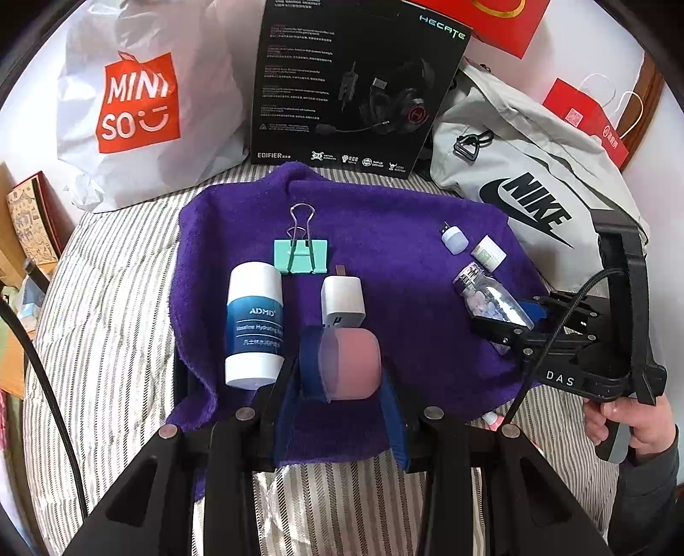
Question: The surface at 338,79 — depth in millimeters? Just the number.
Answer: 200

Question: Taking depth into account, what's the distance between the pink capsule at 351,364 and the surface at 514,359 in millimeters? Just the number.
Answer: 187

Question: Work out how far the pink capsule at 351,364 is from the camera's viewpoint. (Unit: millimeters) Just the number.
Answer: 110

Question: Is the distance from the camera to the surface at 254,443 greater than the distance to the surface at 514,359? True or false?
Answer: false

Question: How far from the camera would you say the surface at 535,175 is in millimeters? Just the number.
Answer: 228

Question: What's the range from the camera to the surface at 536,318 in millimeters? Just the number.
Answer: 186

